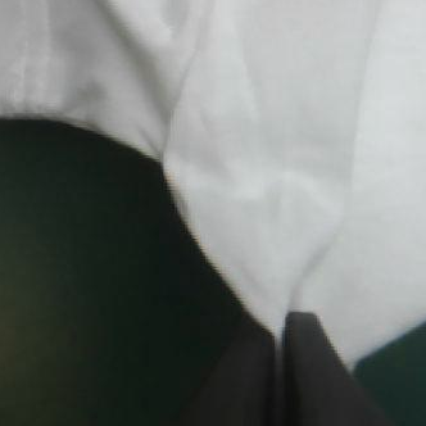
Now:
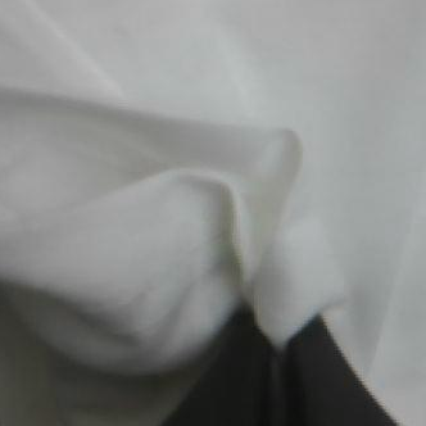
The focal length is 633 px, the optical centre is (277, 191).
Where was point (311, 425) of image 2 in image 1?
on the gripper
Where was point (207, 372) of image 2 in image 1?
on the gripper
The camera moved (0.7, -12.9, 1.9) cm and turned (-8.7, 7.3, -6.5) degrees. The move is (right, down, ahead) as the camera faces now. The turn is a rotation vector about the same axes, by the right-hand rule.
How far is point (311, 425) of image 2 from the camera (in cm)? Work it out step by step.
Same point in image 1: it moves with the camera, so can't triangulate
Depth by eye ≈ 8.0 cm
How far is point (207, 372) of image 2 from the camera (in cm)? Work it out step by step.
Same point in image 1: it moves with the camera, so can't triangulate
Depth by eye ≈ 9.3 cm
